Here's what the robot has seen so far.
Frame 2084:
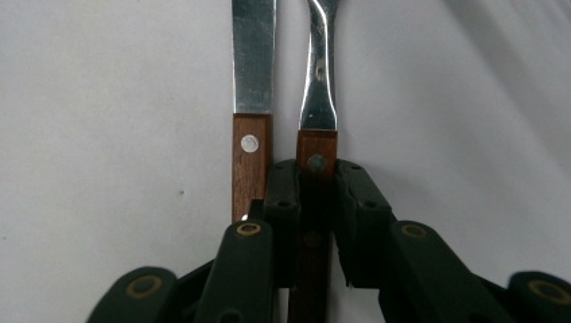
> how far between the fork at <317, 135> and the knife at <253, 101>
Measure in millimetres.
26 mm
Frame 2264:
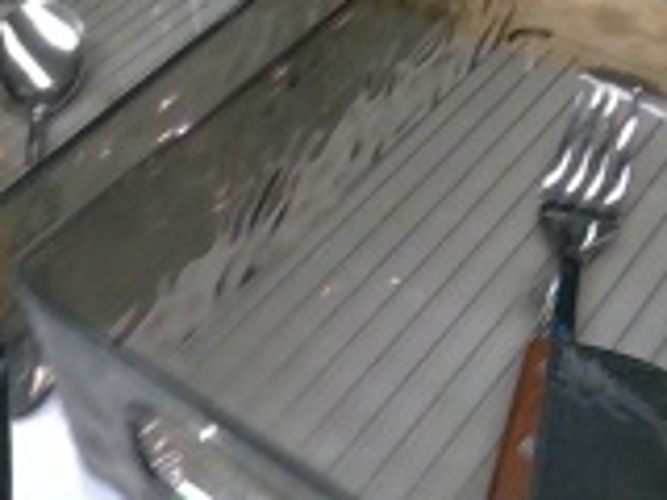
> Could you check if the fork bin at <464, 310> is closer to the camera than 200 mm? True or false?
False
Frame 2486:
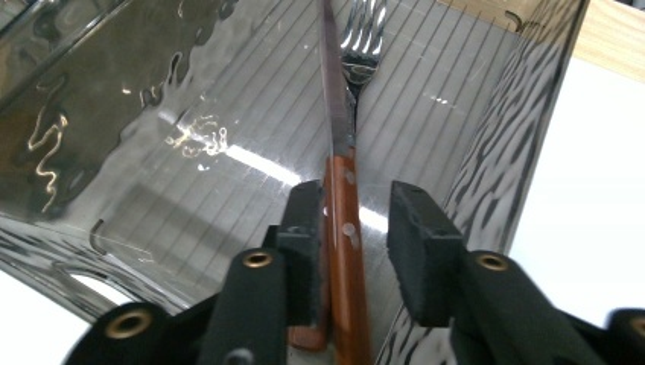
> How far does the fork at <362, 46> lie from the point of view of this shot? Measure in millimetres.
203 mm
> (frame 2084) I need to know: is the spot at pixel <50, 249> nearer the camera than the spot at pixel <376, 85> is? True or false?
False
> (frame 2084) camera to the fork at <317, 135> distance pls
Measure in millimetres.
86 mm
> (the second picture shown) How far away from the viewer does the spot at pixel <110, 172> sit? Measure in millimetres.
236 mm
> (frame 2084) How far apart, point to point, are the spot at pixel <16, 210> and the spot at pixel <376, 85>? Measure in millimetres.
144 mm
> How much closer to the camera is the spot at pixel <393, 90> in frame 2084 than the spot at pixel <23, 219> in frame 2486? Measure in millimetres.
51 mm
